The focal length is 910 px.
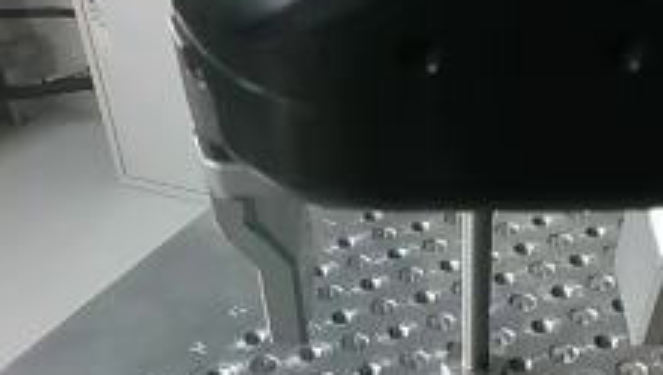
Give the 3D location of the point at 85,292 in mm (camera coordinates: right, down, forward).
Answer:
(-398, 172, 1508)

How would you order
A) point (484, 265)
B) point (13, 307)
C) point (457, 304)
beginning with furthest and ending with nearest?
point (13, 307), point (457, 304), point (484, 265)

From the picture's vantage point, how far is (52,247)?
163.0 centimetres

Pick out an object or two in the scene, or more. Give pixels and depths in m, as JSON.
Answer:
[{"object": "thin post", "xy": [478, 292], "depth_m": 0.241}]

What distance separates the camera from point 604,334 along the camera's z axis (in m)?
0.270

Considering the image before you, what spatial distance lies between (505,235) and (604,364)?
7.6 cm

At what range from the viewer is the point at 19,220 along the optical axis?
5.651 ft

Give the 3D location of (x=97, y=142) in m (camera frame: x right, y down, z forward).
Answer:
(-0.488, -0.091, 1.975)

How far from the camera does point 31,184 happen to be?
1835 mm

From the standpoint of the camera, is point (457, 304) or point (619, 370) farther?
point (457, 304)

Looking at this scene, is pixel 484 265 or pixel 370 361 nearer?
pixel 484 265

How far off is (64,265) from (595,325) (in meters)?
1.410

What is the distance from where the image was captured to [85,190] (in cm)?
180.0

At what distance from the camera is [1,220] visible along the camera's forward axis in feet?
5.670

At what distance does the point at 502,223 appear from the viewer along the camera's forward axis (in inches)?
13.03

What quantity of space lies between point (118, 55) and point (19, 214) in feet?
1.163

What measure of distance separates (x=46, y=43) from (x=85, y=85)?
0.131 metres

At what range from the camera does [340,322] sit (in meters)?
0.286
